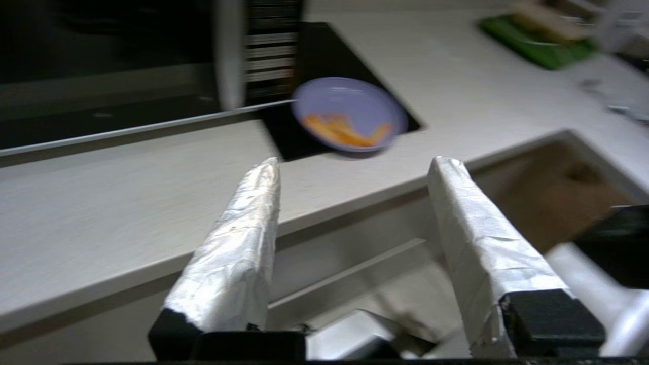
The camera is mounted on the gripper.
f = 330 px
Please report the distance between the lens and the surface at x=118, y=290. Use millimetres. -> 382 millimetres
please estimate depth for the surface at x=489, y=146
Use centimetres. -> 62.5 centimetres
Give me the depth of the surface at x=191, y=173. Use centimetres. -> 46.4 centimetres
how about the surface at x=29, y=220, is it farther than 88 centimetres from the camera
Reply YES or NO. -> NO
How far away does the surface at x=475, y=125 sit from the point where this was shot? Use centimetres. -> 66.2 centimetres
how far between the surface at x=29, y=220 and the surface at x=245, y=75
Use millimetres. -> 326 millimetres
